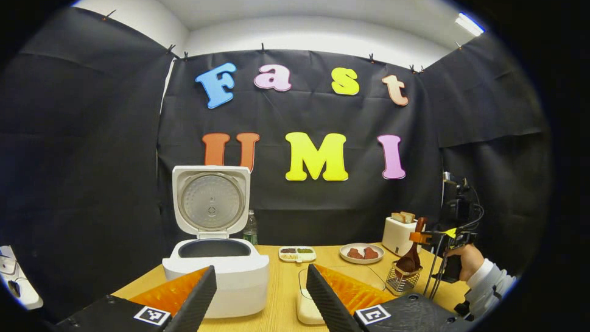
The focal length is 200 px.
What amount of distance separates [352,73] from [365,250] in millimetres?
1215

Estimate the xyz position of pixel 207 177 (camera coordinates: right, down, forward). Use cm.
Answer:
(-24.8, 3.4, 51.5)

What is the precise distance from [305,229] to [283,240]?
13.4 cm

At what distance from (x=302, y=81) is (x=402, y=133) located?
71.2 cm

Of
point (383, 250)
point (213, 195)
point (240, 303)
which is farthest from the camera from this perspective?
point (383, 250)

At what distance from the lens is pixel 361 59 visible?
1.19 metres

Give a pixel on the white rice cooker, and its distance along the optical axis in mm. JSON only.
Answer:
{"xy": [221, 273], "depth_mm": 287}

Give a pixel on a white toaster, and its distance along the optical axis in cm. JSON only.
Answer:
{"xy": [398, 234], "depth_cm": 71.8}

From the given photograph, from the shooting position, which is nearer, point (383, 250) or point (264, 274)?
point (264, 274)

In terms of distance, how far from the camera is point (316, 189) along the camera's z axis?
1.03 m

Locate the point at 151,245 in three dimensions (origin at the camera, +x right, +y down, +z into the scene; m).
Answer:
(-0.774, 0.481, 0.757)

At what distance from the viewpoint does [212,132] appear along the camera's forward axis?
1017 mm

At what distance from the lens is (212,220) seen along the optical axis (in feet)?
1.78

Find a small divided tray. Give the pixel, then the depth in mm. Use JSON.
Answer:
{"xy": [297, 254], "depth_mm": 750}

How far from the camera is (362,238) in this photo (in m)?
1.00

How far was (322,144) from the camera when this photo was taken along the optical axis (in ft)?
3.55

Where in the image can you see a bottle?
(250, 228)

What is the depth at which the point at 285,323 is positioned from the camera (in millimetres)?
307

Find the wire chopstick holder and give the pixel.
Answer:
(403, 279)

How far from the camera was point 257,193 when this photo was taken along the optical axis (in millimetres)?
997

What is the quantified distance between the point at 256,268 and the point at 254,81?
44.60 inches

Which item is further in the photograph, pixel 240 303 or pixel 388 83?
pixel 388 83
